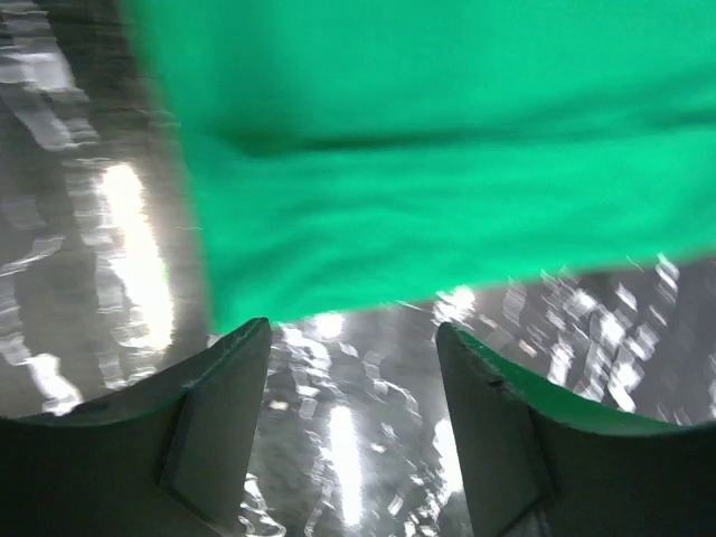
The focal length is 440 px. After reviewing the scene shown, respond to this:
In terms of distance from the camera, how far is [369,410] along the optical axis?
309 millimetres

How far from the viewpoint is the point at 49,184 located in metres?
0.20

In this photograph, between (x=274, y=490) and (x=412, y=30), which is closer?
(x=412, y=30)

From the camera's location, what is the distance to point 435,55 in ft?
0.72

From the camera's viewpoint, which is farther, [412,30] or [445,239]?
[445,239]

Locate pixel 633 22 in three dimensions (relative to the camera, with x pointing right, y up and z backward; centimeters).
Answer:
(15.2, 13.9, -24.0)

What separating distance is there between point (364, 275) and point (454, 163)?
82 mm

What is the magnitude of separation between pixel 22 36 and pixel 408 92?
0.556ft

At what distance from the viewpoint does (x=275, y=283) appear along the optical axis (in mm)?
241

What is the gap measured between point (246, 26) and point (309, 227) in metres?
0.10

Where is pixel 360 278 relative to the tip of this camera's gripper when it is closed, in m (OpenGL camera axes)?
(0.002, 0.016, -0.110)

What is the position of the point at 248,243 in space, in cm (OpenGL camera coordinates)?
(-5.8, 1.5, -22.8)

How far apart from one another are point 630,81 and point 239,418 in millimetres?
280

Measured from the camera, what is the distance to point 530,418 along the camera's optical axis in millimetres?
73

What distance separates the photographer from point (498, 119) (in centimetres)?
24.3

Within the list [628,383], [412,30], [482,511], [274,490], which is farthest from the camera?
[628,383]

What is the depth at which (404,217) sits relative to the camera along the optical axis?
0.25m

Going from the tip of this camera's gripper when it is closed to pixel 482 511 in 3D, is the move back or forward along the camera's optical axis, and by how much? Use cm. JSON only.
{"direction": "back", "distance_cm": 5.0}

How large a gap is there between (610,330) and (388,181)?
0.23 meters

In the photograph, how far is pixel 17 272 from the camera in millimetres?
211

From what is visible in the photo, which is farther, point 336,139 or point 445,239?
point 445,239

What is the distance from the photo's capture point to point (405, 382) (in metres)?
0.31

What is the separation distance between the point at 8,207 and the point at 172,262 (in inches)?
2.94

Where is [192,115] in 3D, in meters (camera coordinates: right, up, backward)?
(-0.078, 0.074, -0.203)

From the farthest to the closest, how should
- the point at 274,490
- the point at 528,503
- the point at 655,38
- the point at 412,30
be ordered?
the point at 274,490 → the point at 655,38 → the point at 412,30 → the point at 528,503

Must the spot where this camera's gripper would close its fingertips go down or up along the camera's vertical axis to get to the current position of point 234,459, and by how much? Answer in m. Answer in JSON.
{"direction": "down", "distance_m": 0.027}

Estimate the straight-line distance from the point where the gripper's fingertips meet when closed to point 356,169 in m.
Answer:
0.11
